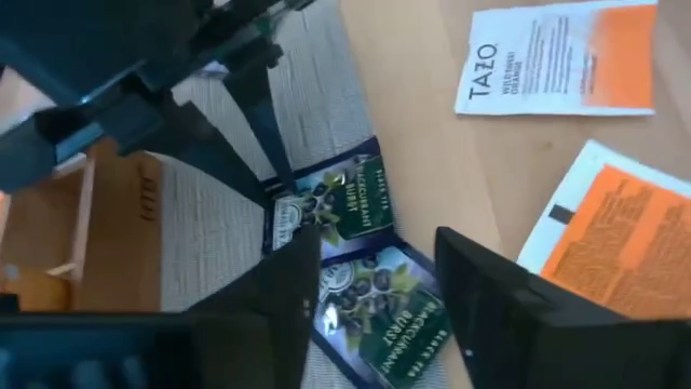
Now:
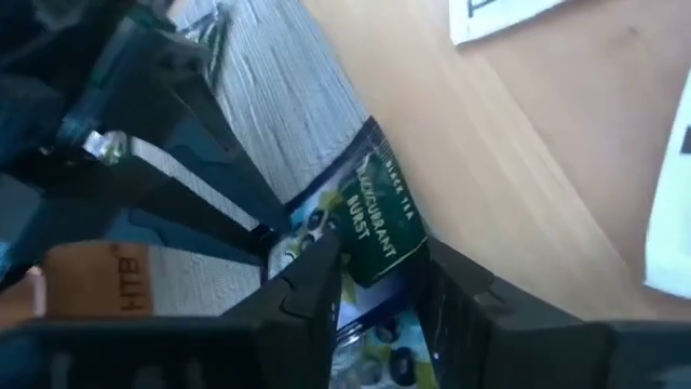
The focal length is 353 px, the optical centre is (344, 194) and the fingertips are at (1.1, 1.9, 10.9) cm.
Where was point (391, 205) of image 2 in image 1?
[372, 198]
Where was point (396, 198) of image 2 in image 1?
[378, 194]
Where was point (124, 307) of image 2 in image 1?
[142, 215]
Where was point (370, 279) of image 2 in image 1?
[350, 235]
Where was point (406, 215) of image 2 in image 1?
[382, 206]
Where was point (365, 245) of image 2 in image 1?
[350, 215]
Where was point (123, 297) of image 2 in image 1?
[143, 208]
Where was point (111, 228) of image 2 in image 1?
[187, 151]
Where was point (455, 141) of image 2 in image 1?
[434, 170]
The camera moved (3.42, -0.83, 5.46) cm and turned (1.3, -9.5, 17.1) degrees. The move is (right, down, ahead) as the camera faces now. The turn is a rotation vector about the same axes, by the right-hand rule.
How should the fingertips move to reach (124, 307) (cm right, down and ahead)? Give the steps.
Match in image 1: (142, 215)
Lens distortion: small
Without the rotation = (142, 215) rotated by (-1.3, 9.5, -17.1) degrees = (227, 267)
Shift in x = 227 - 124 = 103 px
Pixels from centre = 227 - 344 = -117 px
Depth = (focal length × move right - pixels from centre × move ahead) / shift = (353 × 3.42 - (-117) × 5.46) / 103 = (1207.26 - (-638.82)) / 103 = 1846.08 / 103 = 17.9 cm
Right of the camera ≈ -11.3 cm
Down from the camera ≈ 5.8 cm
From the fingertips = (right, down, depth) - fingertips = (-11.3, 5.8, 17.9) - (1.1, 1.9, 10.9) = (-12.4, 3.9, 7.0) cm
Is that point where the fingertips would close? no
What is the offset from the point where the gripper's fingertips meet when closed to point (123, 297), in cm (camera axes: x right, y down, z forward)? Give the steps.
Match in image 1: (143, 208)
Lens distortion: small
Without the rotation = (143, 208) rotated by (-1.3, 9.5, -17.1) degrees = (226, 261)
Shift in x = 226 - 123 = 103 px
Pixels from centre = 226 - 344 = -118 px
Depth = (focal length × move right - pixels from centre × move ahead) / shift = (353 × 3.42 - (-118) × 5.46) / 103 = (1207.26 - (-644.28)) / 103 = 1851.54 / 103 = 18.0 cm
Right of the camera = (x - centre x) × depth / focal length = (123 - 344) × 18.0 / 353 = -11.3 cm
Down from the camera = (y - centre y) × depth / focal length = (297 - 194) × 18.0 / 353 = 5.3 cm
From the fingertips = (right, down, depth) - fingertips = (-11.3, 5.3, 18.0) - (1.1, 1.9, 10.9) = (-12.4, 3.4, 7.1) cm
Is that point where the fingertips would close? no
